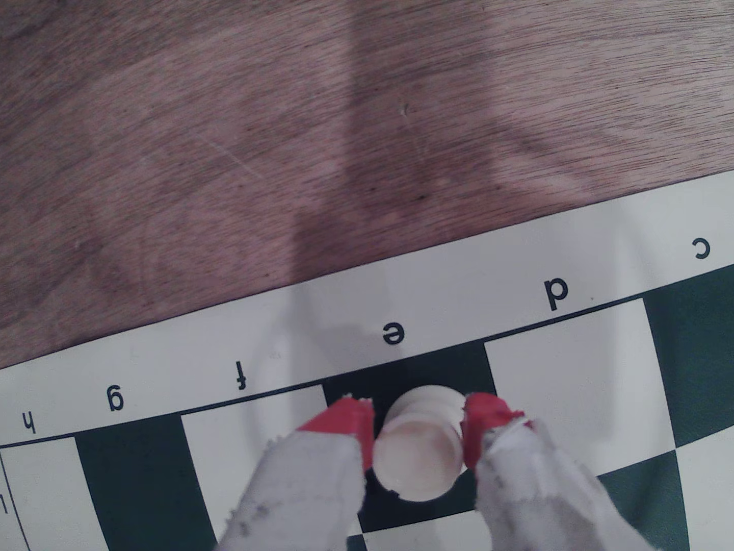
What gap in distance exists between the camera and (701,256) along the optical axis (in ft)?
0.433

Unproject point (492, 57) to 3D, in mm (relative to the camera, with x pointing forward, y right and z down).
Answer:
(148, 31, -55)

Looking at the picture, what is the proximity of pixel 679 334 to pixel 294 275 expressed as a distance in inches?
3.64

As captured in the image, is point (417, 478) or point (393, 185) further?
point (393, 185)

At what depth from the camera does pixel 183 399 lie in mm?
149

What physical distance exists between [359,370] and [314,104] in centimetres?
6.7

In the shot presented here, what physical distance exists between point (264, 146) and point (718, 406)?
0.426 feet

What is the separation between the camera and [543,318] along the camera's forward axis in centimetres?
13.7

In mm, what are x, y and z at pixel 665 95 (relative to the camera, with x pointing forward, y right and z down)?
(139, 75, -47)

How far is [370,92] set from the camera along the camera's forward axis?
15.2 centimetres

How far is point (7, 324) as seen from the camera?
164 mm

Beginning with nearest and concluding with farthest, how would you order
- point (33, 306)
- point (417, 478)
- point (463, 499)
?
1. point (417, 478)
2. point (463, 499)
3. point (33, 306)

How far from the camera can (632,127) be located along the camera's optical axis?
14.0 centimetres

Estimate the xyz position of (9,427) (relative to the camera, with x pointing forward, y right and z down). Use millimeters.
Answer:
(159, -113, 47)

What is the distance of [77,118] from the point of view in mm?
169

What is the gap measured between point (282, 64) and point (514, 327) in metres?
0.090

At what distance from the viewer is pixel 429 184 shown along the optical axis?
14.6 cm

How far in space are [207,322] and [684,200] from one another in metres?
0.121

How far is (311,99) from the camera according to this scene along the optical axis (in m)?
0.155

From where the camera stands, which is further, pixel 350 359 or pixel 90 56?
pixel 90 56

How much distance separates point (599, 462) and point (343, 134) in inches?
3.92

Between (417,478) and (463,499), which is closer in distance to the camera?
(417,478)

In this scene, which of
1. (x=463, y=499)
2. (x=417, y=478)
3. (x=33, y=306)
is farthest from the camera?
(x=33, y=306)
